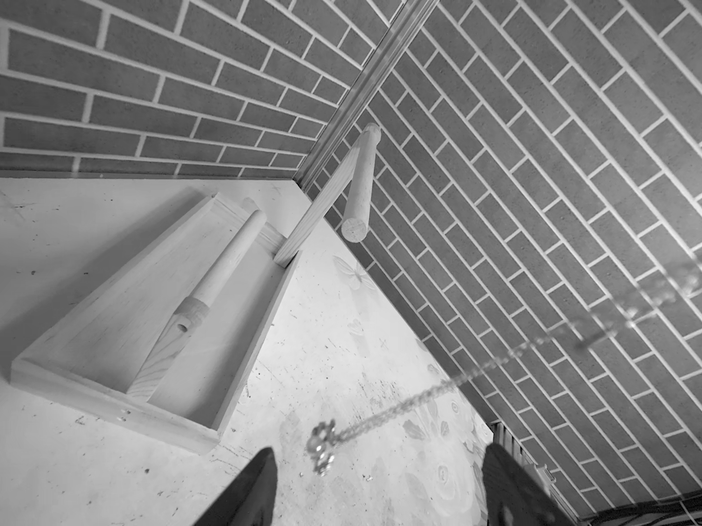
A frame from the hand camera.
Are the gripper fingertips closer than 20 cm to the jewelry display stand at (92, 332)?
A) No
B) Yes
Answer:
A
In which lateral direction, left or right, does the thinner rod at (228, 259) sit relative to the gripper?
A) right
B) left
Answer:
B
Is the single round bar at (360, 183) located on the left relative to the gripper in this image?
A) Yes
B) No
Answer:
A
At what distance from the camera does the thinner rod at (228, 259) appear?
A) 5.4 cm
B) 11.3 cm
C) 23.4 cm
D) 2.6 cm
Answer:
C
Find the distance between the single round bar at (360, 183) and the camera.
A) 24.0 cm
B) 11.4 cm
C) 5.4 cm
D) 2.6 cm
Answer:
A
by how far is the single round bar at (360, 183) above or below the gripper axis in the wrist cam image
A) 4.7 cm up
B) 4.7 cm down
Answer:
A
